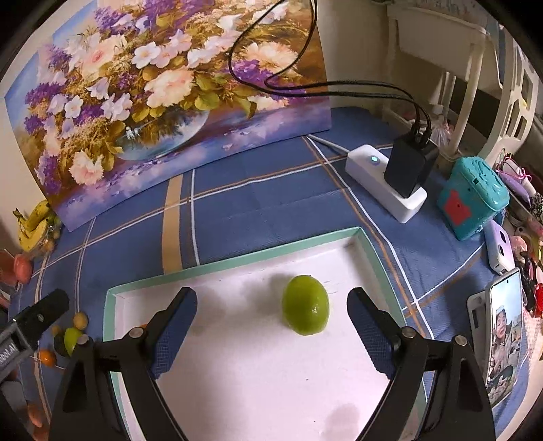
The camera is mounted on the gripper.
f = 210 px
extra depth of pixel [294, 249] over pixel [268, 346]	1.0 inches
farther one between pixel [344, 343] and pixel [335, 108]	pixel [335, 108]
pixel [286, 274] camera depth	7.8 inches
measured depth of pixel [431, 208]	8.5 inches
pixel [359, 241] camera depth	7.4 inches
